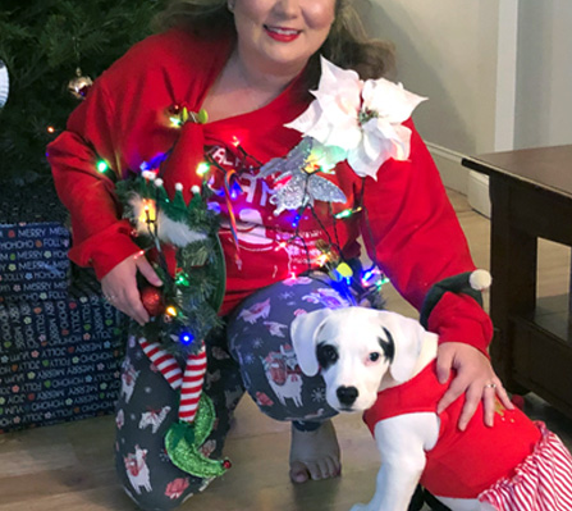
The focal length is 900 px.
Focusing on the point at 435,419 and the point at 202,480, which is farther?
the point at 202,480

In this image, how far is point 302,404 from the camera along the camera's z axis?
127cm

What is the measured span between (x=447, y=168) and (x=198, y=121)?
1979 millimetres

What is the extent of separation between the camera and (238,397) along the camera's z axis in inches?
57.7

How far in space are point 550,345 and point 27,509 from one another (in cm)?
90

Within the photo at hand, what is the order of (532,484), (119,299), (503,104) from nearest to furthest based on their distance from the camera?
(532,484)
(119,299)
(503,104)

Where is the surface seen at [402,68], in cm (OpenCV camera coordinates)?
(45, -72, 344)

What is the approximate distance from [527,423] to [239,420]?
25.1 inches

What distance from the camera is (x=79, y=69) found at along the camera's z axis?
1.69 m

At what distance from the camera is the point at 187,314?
126 cm

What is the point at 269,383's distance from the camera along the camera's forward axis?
129 cm

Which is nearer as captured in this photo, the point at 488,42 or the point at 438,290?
the point at 438,290

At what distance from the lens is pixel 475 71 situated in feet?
9.57

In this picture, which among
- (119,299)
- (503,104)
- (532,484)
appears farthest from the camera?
(503,104)

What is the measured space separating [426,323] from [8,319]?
2.44 feet

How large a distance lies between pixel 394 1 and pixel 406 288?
91.6 inches

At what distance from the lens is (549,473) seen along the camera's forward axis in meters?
1.10

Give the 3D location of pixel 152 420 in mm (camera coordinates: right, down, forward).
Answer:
(-201, 249, 1368)

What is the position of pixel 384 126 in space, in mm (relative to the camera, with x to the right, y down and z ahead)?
(130, -171, 1185)

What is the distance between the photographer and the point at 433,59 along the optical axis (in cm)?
318

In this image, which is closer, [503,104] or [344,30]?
[344,30]

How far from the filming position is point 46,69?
5.36 feet

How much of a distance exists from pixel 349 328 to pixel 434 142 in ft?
7.54
